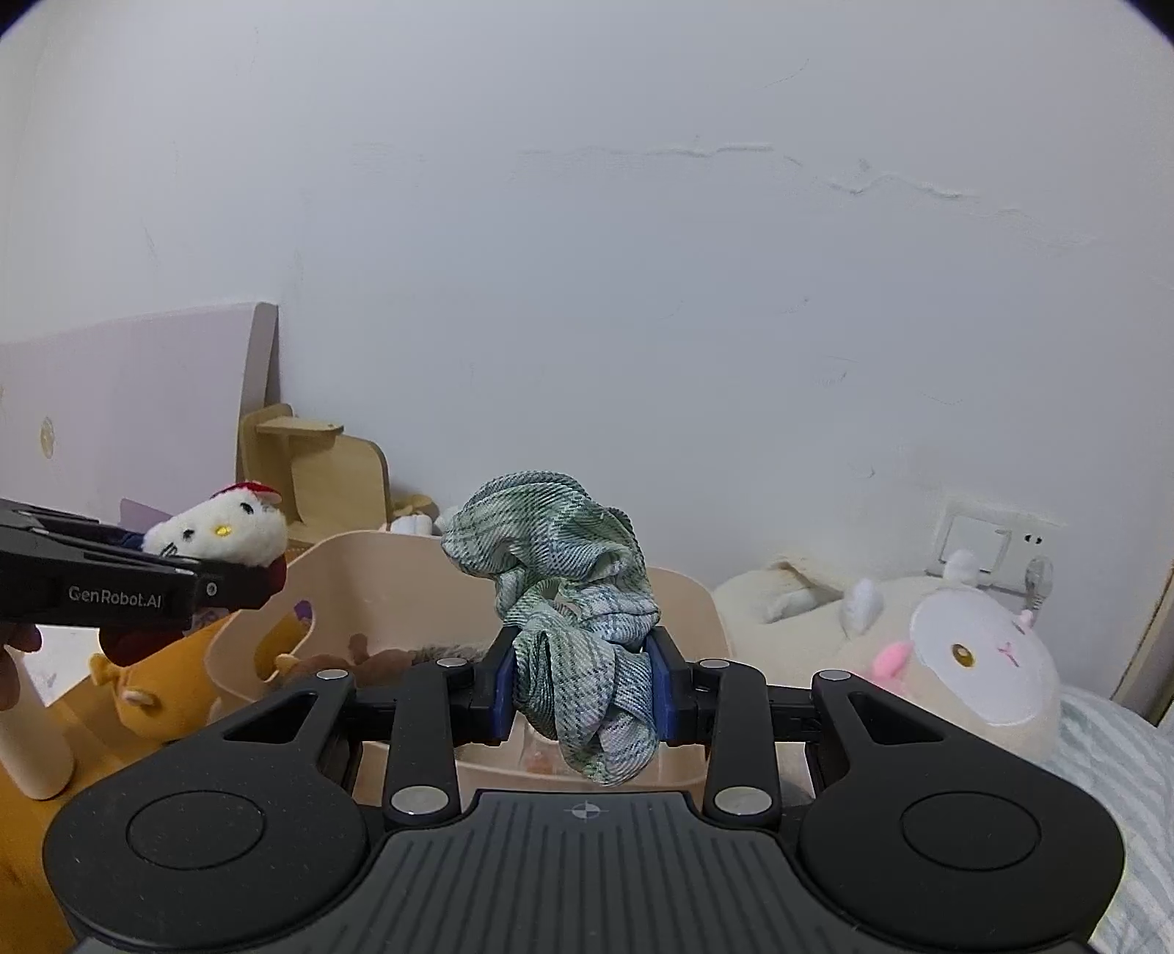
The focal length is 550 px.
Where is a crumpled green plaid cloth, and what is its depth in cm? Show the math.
Location: (569, 588)
Edges: (508, 474), (643, 768)
Apparent size = √((643 − 508)² + (768 − 474)²) = 324 px
Physical size ≈ 7.9 cm
Distance = focal length × physical size / apparent size = 550 × 7.9 / 324 = 13.4 cm
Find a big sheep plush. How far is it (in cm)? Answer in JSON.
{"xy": [953, 660], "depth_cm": 27.5}
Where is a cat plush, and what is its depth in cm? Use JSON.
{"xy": [220, 533], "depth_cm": 19.2}
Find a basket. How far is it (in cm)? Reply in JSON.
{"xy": [352, 580], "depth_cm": 41.3}
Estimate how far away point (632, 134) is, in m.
0.42
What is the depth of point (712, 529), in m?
0.54
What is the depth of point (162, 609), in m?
0.14
